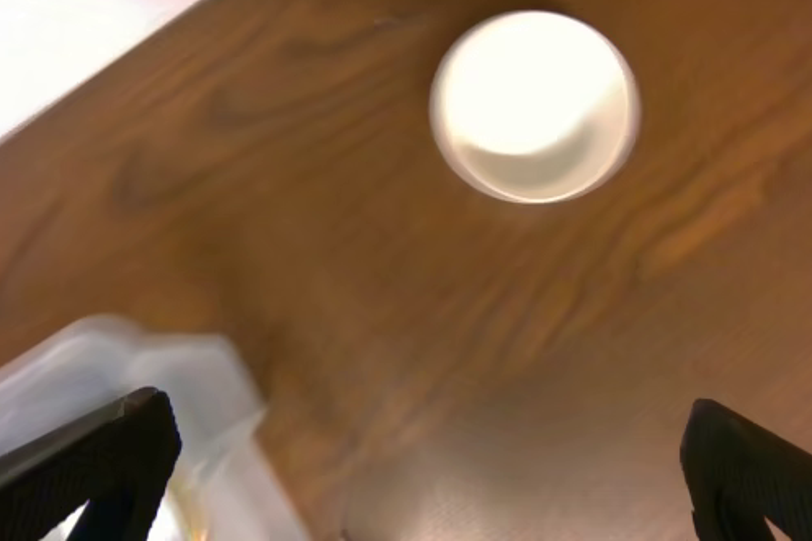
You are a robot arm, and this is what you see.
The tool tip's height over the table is 0.273m.
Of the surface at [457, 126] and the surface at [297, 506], the surface at [457, 126] is higher.
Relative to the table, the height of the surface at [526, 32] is 0.036m.
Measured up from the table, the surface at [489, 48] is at 0.031m.
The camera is 0.369m above the table.
